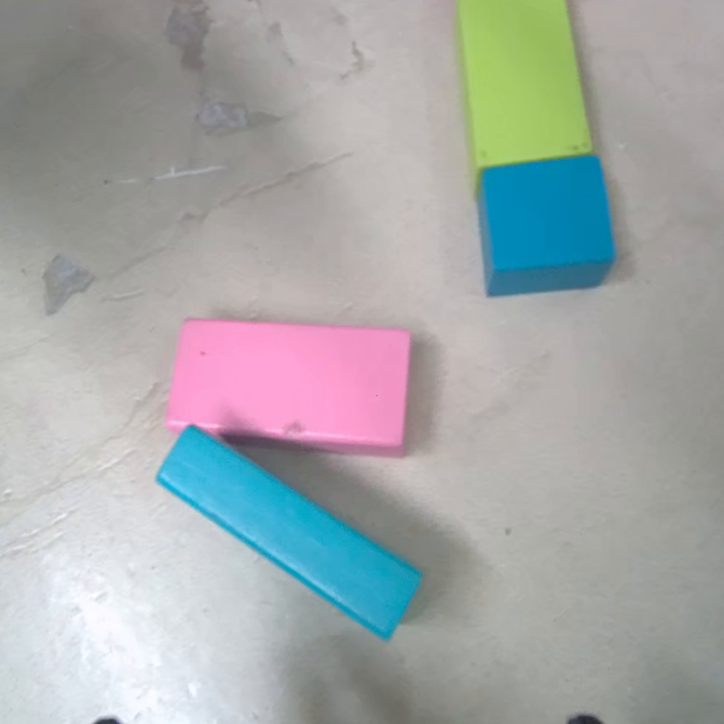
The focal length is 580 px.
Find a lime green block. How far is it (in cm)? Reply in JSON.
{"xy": [522, 81], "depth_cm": 15.8}
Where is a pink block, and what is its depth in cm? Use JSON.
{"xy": [265, 381], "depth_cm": 14.5}
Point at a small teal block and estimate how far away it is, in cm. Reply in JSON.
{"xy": [209, 473], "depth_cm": 13.3}
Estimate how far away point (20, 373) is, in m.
0.170
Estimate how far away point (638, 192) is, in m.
0.162
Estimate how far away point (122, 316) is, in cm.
17.1
